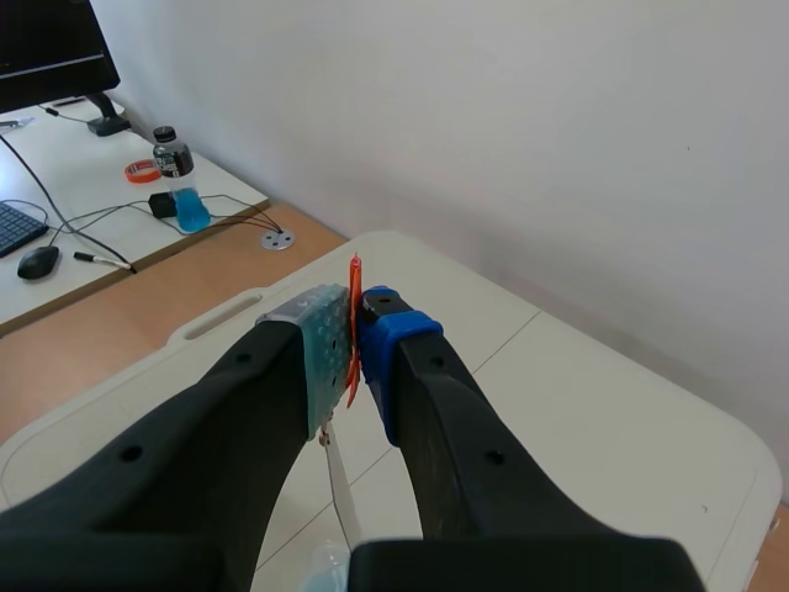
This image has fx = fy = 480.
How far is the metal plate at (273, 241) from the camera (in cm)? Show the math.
Physical size ≈ 7.1 cm
Opposite edges: (261, 239), (294, 239)
Apparent size = 294 - 261 = 33 px
Depth = focal length × physical size / apparent size = 480 × 7.1 / 33 = 103.3 cm
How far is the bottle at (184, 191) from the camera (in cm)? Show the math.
Physical size ≈ 22.9 cm
Opposite edges: (163, 127), (198, 231)
Apparent size = √((198 - 163)² + (231 - 127)²) = 110 px
Depth = focal length × physical size / apparent size = 480 × 22.9 / 110 = 99.9 cm
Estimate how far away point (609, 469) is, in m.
0.445
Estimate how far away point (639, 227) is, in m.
0.598
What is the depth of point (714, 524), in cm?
40.7
